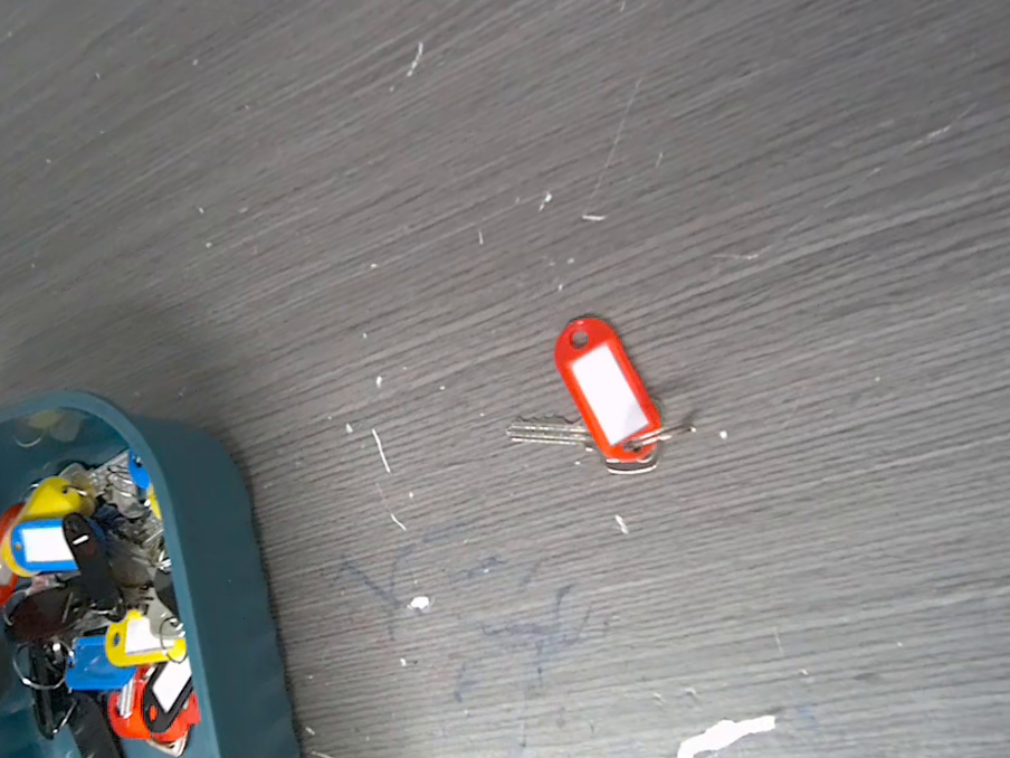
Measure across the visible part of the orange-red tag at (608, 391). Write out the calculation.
Actual span ~ 5.1 cm
Edge pixels: (572, 322), (645, 461)
Span in the image = sqrt((645 - 572)**2 + (461 - 322)**2) = 157 px
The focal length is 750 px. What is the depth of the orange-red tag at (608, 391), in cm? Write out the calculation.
Depth = focal length * actual span / span in the image = 750 * 5.1 / 157 = 24.4 cm
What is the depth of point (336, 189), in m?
0.300
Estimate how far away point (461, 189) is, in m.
0.278
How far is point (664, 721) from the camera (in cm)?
25.6
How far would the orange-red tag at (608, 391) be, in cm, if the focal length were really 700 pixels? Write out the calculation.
Depth = focal length * actual span / span in the image = 700 * 5.1 / 157 = 22.7 cm
